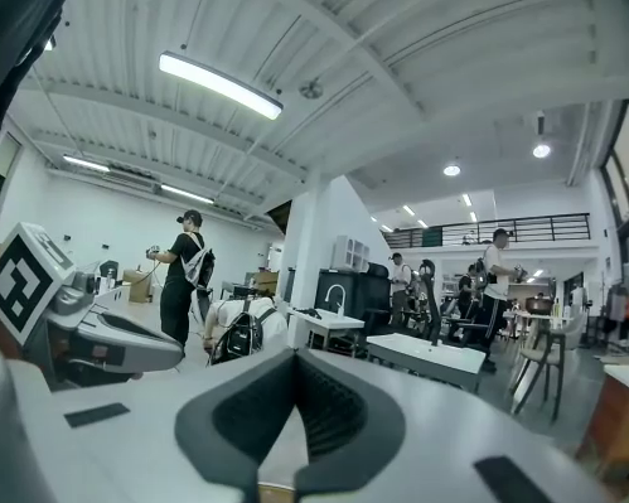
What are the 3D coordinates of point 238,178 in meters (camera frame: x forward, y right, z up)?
(3.447, -1.468, 1.449)

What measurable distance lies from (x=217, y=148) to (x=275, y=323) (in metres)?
2.712

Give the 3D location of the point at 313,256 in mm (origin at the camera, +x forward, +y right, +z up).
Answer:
(2442, -15, -64)

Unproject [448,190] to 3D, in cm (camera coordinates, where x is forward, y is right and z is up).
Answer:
(516.7, 413.7, 187.5)

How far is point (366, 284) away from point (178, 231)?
15.123ft

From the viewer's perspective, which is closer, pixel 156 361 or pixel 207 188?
pixel 156 361

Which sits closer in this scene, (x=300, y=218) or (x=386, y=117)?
(x=386, y=117)

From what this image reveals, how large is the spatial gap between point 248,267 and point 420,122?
494.7 centimetres

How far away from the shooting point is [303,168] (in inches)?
114.99

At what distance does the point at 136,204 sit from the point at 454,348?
239.95 inches

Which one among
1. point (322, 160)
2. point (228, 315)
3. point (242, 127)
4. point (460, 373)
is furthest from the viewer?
point (322, 160)

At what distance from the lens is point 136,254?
353.1cm

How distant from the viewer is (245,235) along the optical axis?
203.18 inches

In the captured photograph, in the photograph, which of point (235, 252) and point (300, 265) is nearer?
point (300, 265)

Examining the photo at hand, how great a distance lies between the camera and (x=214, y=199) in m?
3.886

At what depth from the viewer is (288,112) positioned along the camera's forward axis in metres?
1.848

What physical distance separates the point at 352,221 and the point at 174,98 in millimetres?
3898

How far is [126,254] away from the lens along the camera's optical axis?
11.059ft

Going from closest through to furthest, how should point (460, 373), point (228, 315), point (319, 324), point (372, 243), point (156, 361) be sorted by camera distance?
1. point (156, 361)
2. point (460, 373)
3. point (228, 315)
4. point (319, 324)
5. point (372, 243)

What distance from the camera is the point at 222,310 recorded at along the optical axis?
4.298ft

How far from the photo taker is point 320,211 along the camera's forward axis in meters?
2.578

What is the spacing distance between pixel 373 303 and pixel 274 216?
3.290m

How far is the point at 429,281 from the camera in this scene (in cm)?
148.3
